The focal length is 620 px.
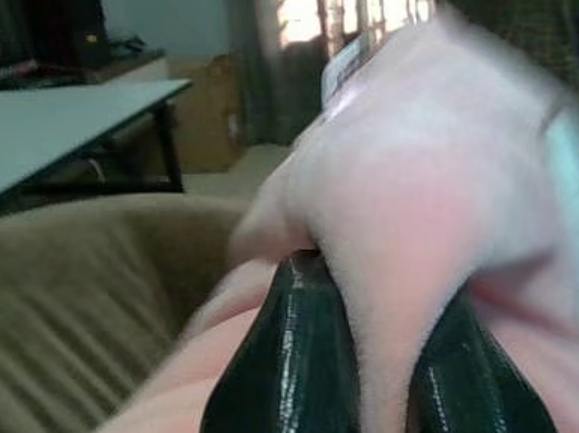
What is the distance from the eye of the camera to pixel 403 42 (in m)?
0.179

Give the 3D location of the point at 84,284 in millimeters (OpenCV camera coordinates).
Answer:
(-207, 69, 624)

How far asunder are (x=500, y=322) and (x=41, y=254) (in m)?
0.589

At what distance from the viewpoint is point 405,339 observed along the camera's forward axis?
67 millimetres

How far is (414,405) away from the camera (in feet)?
0.202

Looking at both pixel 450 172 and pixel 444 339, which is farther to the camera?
pixel 450 172

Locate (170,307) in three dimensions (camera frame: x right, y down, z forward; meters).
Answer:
(-0.130, 0.099, 0.673)

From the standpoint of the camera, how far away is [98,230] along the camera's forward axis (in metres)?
0.667

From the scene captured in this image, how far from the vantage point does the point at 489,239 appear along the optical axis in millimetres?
84

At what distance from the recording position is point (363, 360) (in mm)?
67

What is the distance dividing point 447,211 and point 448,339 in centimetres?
2.1

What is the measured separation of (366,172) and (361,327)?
0.086 feet

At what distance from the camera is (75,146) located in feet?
2.959

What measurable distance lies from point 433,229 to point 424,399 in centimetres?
2.4

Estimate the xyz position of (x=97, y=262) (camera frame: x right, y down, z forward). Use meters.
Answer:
(-0.201, 0.048, 0.644)

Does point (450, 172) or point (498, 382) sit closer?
point (498, 382)

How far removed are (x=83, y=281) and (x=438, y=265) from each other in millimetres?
598

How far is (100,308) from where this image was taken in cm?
62.3

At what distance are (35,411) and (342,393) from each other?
550 mm

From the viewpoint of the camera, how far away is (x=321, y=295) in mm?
69
